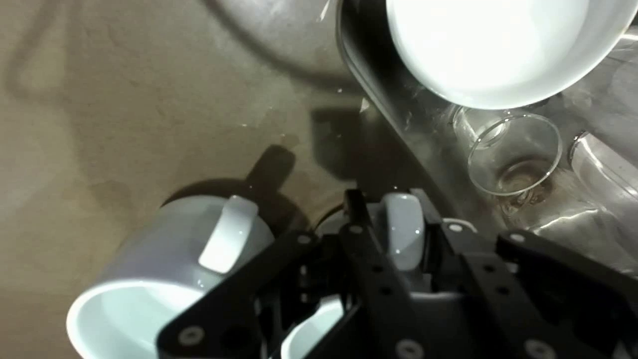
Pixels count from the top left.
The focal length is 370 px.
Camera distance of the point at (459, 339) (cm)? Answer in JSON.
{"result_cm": 8.1}

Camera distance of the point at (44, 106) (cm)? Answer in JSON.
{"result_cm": 18.1}

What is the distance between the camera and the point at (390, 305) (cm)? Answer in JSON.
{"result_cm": 8.1}

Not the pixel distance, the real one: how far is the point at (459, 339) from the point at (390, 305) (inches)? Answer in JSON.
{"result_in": 0.7}

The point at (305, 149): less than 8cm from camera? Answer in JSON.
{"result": false}

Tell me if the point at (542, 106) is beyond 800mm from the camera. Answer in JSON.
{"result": false}

